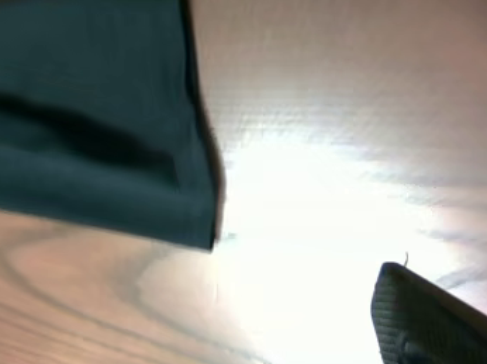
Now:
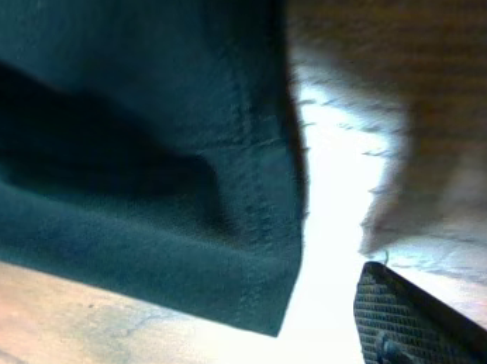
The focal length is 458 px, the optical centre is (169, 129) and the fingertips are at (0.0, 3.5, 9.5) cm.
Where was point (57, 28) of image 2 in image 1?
[105, 100]
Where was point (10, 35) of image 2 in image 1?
[84, 105]
